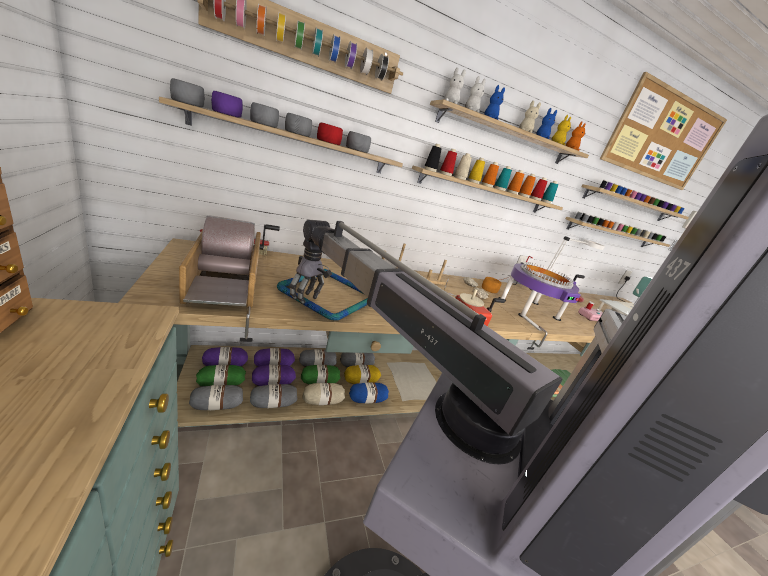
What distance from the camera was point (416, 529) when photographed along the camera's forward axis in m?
0.407

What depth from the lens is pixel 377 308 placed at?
2.345ft

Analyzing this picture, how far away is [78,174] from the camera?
1158mm

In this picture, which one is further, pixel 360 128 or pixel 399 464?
pixel 360 128

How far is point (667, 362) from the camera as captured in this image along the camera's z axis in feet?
0.805

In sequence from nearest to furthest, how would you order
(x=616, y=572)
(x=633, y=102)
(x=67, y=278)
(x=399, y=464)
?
(x=616, y=572), (x=399, y=464), (x=67, y=278), (x=633, y=102)

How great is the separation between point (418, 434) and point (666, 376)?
1.189 feet

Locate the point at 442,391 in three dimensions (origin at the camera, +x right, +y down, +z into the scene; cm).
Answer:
(11.9, 21.1, 63.1)

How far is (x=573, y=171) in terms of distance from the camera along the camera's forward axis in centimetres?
180.0

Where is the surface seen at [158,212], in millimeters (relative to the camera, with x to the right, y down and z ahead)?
(-941, -315, 1290)

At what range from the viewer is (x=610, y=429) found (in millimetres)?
277

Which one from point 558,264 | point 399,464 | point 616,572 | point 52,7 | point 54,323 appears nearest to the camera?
point 616,572

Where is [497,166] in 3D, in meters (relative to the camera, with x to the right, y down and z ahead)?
(0.568, -0.608, 1.547)

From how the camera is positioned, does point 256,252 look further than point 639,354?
Yes

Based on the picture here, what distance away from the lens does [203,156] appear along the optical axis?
124.5 centimetres

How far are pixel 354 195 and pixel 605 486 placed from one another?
1.405 m

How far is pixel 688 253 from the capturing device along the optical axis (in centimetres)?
25.1

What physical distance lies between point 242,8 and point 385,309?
43.21 inches

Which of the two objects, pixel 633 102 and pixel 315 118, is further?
pixel 633 102

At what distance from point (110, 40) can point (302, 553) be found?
1.865m

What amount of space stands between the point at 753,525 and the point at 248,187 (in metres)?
3.220

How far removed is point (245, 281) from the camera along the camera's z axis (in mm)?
1091

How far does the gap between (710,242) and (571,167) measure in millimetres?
1886
